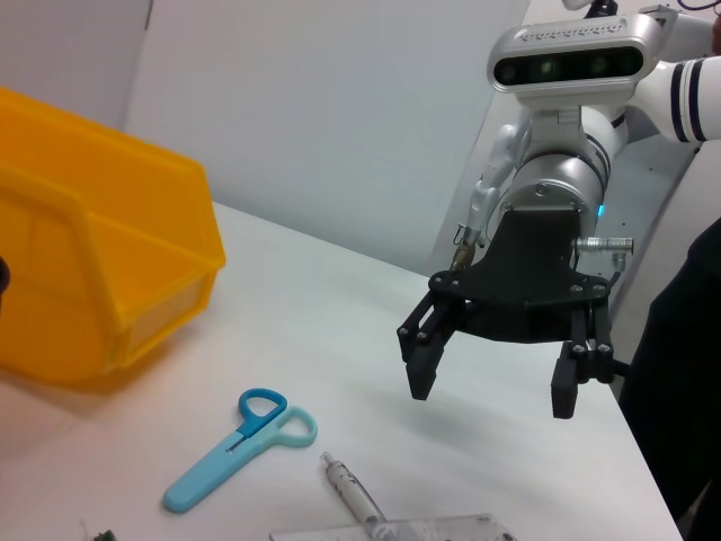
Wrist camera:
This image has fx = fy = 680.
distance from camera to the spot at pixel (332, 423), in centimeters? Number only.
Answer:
45.3
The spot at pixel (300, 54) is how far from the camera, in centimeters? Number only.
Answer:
77.9
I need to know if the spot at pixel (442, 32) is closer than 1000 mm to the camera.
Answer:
yes
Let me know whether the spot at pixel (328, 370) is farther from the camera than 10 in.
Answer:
yes
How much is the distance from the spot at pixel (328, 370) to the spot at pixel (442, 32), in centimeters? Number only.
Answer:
42.7
